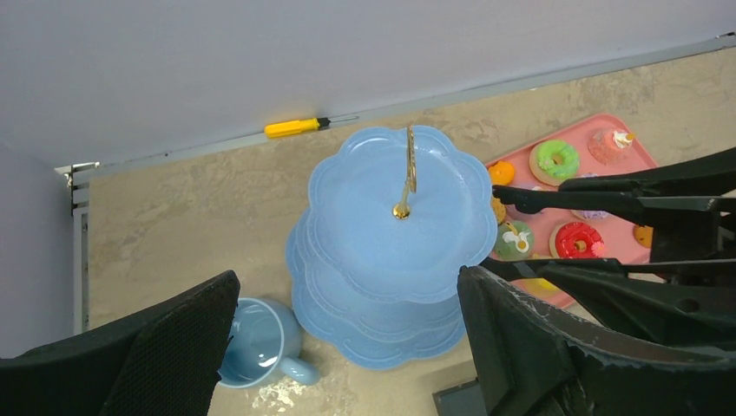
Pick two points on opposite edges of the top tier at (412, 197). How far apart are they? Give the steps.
Real span ≈ 14.5 cm
Opposite edges: (345, 278), (455, 147)
Span in the image = √((455 - 345)² + (278 - 147)²) = 171 px
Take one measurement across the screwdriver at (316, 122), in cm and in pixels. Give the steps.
Real span ≈ 14.0 cm
Opposite edges: (265, 132), (354, 116)
Span in the image = √((354 - 265)² + (132 - 116)²) = 90 px
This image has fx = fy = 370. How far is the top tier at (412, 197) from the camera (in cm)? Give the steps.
Depth = focal length · real span / span in the image = 370 · 14.5 / 171 = 31.4 cm
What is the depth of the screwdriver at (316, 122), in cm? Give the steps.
Depth = focal length · real span / span in the image = 370 · 14.0 / 90 = 57.6 cm
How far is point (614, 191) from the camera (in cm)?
26.3
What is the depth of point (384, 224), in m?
0.308
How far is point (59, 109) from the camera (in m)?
0.448
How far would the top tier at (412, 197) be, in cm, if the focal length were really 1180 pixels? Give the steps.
Depth = focal length · real span / span in the image = 1180 · 14.5 / 171 = 100.1 cm
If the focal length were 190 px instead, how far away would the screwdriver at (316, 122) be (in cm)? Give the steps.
Depth = focal length · real span / span in the image = 190 · 14.0 / 90 = 29.6 cm
